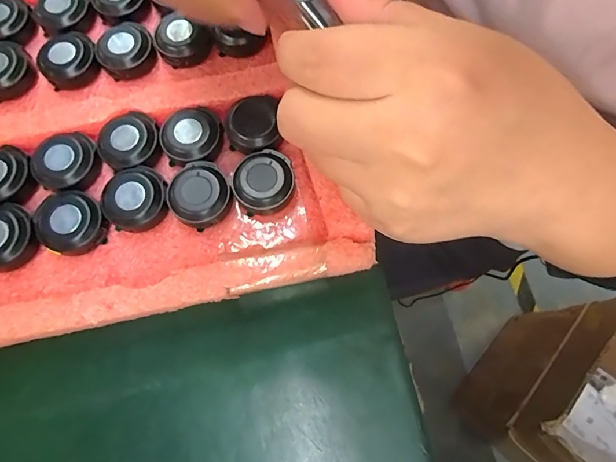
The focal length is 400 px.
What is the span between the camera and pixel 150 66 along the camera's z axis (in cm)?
21.9

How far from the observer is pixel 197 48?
21.5cm

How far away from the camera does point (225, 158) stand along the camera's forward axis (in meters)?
0.206

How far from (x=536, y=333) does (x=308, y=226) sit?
0.766 m

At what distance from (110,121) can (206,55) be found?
2.53 inches

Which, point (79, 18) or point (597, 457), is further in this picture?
point (597, 457)

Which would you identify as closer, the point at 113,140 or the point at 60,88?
the point at 113,140

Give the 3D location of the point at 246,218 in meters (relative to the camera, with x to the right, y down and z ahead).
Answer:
(-0.030, -0.006, 0.195)

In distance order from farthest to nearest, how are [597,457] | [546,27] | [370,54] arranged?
[597,457] → [546,27] → [370,54]

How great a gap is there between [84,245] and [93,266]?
1.2 cm

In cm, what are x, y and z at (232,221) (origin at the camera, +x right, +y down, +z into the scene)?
(-3.7, -0.5, 19.5)

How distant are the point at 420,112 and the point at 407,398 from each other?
5.08 inches

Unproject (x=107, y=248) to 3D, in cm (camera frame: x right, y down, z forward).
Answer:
(-9.7, 0.8, 19.3)

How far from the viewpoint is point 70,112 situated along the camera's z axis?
20.0cm

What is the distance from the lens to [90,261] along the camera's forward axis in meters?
0.191

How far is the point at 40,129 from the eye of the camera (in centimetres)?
19.8

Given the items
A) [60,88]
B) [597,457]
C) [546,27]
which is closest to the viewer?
[546,27]

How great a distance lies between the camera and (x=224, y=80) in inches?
8.04

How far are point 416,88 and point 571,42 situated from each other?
4.24 inches

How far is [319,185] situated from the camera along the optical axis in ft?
0.614

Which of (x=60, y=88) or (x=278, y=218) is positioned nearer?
(x=278, y=218)

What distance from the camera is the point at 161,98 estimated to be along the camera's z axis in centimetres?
20.2
